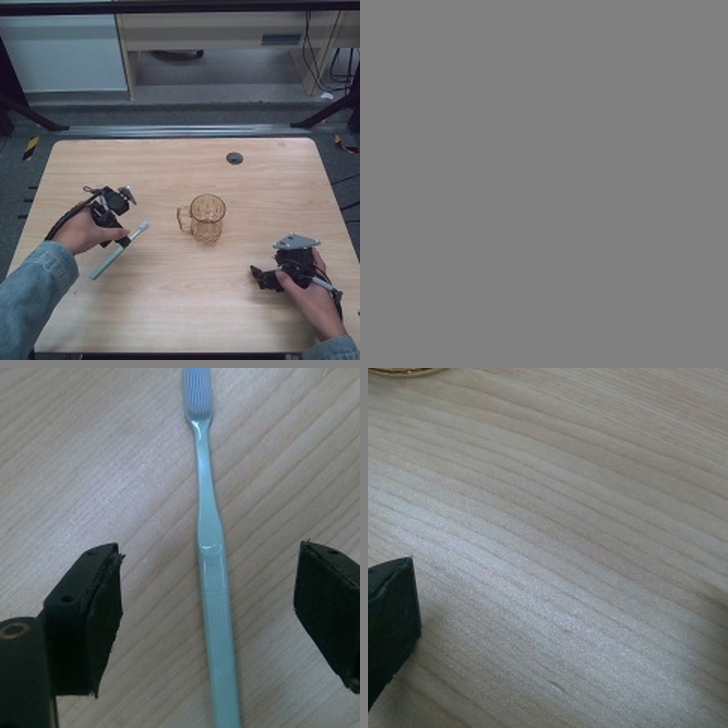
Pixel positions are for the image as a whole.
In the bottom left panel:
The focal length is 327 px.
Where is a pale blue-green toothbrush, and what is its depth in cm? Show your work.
Pixel: (210, 556)
Edges: (198, 549), (223, 547)
Size in the image = √((223 − 198)² + (549 − 547)²) = 25 px
Actual size ≈ 1.2 cm
Depth = focal length × actual size ÷ size in the image = 327 × 1.2 ÷ 25 = 15.7 cm
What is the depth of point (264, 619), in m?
0.155
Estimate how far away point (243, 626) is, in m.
0.156
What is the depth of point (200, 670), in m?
0.160
